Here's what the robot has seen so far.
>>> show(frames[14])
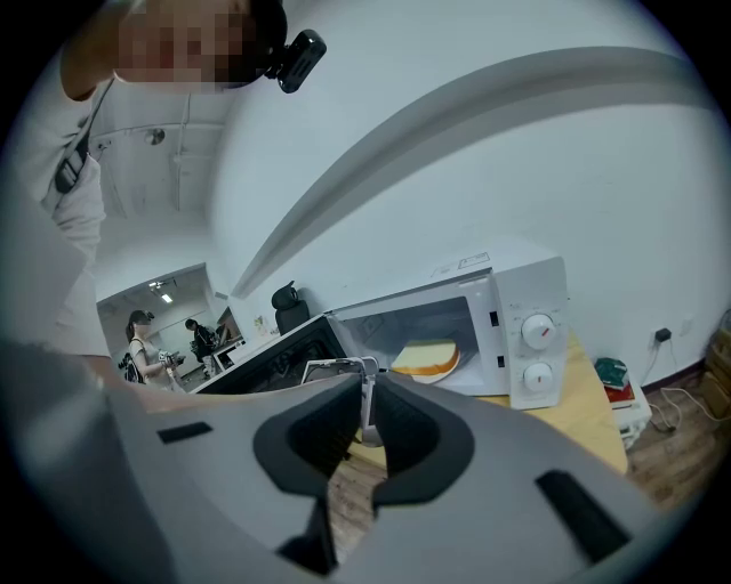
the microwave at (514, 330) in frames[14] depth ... 172mm
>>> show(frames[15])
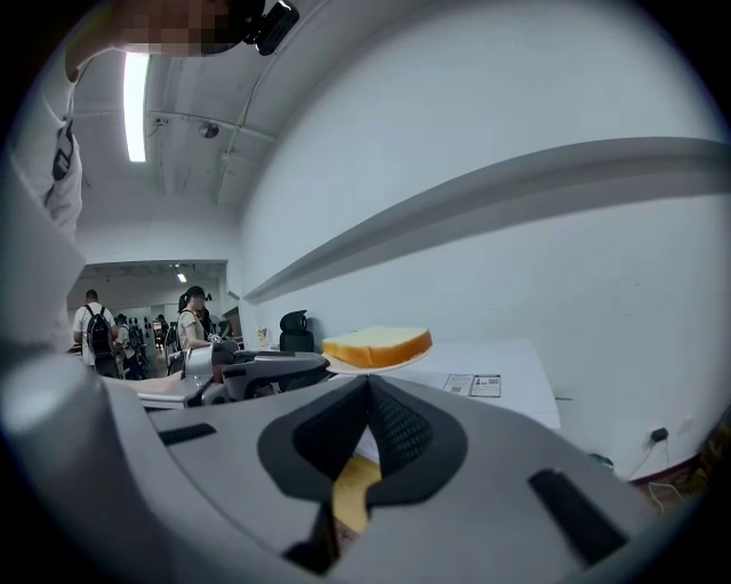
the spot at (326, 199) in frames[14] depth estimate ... 877mm
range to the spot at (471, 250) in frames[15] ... 589mm
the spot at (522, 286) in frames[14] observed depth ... 153mm
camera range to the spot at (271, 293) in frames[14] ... 1677mm
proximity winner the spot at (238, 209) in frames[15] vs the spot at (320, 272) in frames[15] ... the spot at (320, 272) in frames[15]
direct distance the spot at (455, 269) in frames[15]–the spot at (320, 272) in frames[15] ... 909mm
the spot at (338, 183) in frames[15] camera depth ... 809mm
